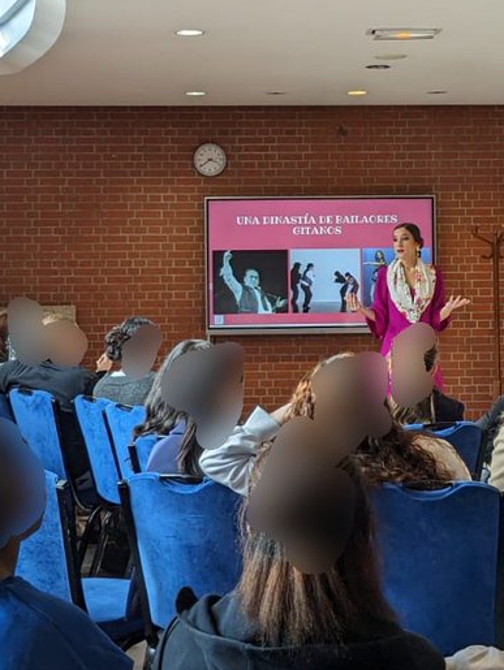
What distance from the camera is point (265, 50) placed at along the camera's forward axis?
24.5 ft

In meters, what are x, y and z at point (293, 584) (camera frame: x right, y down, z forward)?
(0.06, 0.37, 1.74)

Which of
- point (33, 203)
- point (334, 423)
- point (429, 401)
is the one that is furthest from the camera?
point (33, 203)

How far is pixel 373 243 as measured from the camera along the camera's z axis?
10150mm

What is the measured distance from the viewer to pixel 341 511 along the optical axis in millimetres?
1757

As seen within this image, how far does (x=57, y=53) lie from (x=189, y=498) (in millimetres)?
4959

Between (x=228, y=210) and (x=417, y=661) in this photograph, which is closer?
(x=417, y=661)

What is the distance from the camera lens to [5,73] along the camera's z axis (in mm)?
7767

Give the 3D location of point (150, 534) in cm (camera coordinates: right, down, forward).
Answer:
(-28, 55, 324)

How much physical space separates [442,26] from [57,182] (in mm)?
4356

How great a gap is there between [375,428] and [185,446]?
0.68 meters

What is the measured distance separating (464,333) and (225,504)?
7.47m

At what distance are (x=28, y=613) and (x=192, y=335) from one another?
8.39 metres

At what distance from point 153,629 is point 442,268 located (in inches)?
287

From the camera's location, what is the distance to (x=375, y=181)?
1024 cm

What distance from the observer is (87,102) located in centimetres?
969

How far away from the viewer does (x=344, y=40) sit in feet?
23.6

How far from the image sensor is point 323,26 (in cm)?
673

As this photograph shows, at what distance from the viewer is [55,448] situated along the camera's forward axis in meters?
5.05

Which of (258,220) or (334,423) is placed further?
(258,220)

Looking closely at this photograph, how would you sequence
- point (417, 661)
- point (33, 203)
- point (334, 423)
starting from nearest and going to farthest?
point (417, 661) → point (334, 423) → point (33, 203)

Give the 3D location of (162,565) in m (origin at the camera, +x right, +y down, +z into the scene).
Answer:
(-0.25, 0.63, 3.24)
